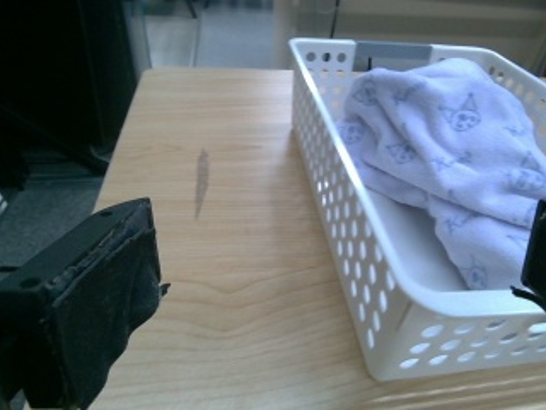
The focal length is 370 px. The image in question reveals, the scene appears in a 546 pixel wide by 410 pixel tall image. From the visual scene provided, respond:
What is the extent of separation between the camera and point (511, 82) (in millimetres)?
327

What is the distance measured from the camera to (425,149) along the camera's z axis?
9.03 inches

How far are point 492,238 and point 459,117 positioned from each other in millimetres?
88

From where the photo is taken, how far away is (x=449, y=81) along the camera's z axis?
9.56 inches

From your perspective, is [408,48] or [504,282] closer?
[504,282]

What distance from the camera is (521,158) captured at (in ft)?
0.672

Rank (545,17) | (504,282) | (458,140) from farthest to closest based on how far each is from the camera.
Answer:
(545,17)
(458,140)
(504,282)

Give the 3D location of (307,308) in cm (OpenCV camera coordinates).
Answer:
(2.1, 6.0, 21.4)

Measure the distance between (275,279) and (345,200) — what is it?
6.8cm

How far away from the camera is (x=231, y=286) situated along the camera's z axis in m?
0.224

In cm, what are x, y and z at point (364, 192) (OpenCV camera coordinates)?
(4.2, -0.6, 16.7)

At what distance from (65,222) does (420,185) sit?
114.1cm

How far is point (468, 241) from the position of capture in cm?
20.0

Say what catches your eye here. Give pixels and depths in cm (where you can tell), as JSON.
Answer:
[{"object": "cloth", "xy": [453, 146], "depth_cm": 22.7}, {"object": "basket", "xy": [342, 171]}]

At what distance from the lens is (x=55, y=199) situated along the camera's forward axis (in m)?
1.202

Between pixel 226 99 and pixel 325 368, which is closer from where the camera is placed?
pixel 325 368

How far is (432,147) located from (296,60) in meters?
0.134

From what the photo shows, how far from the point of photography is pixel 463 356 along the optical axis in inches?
6.61
